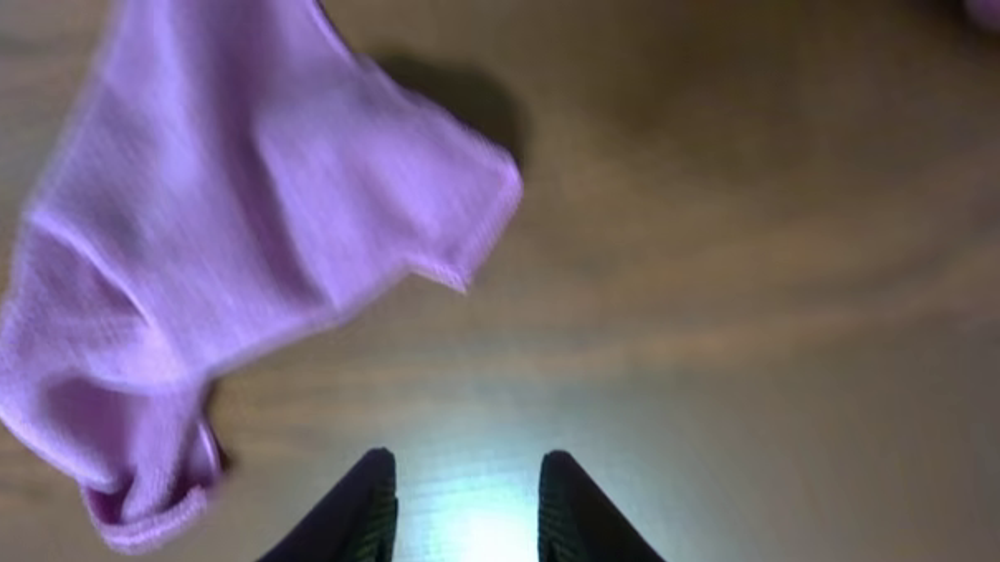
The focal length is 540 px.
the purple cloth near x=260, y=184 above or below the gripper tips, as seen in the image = above
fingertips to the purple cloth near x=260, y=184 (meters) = left 0.08, then up 0.02, then forward 0.14
